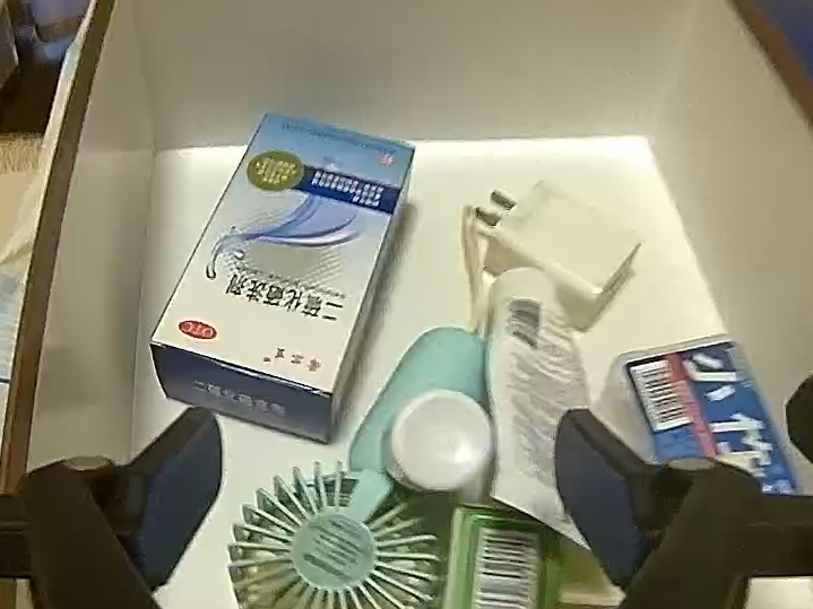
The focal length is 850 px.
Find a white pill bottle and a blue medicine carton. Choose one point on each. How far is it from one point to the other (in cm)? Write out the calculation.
White pill bottle: pixel (440, 441), depth ~ 22.0 cm
Blue medicine carton: pixel (287, 271), depth ~ 29.4 cm
Difference across the image ~ 6.4 cm
Depth difference = 29.4 - 22.0 = 7.4 cm
Distance = sqrt(difference across the image**2 + depth difference**2) = sqrt(6.4**2 + 7.4**2) = 9.8 cm
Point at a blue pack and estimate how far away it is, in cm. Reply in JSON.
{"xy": [706, 418], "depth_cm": 27.3}
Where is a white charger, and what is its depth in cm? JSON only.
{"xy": [570, 237], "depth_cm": 33.3}
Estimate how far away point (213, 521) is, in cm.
27.1
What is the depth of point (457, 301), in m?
0.340
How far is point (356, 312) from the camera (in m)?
0.286
